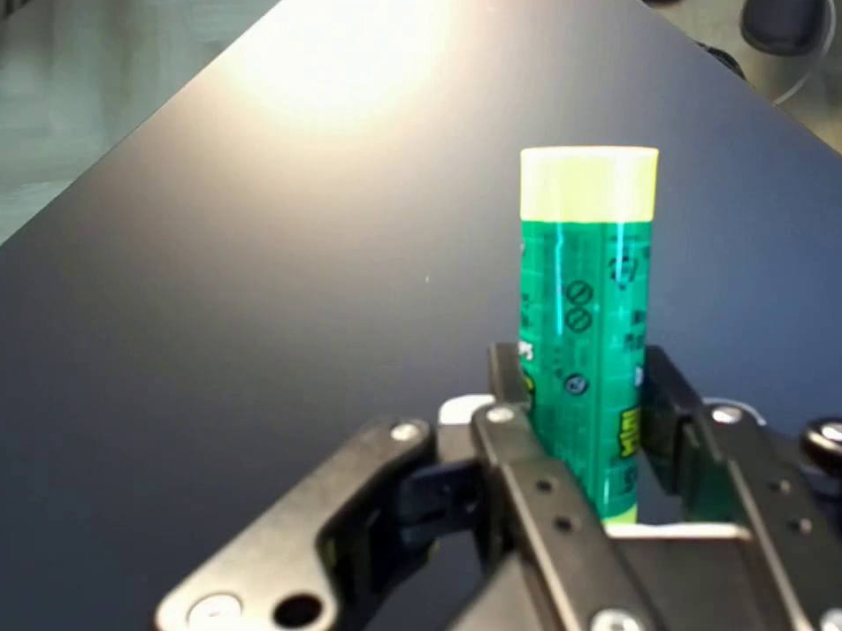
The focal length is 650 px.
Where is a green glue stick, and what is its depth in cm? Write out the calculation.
Location: (588, 334)
Opposite edges: (520, 333), (645, 335)
Apparent size = √((645 − 520)² + (335 − 333)²) = 125 px
Actual size ≈ 2.9 cm
Depth = focal length × actual size / apparent size = 650 × 2.9 / 125 = 15.1 cm
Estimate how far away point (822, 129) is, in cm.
130.5
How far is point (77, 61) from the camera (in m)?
1.358
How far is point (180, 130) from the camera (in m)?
0.417
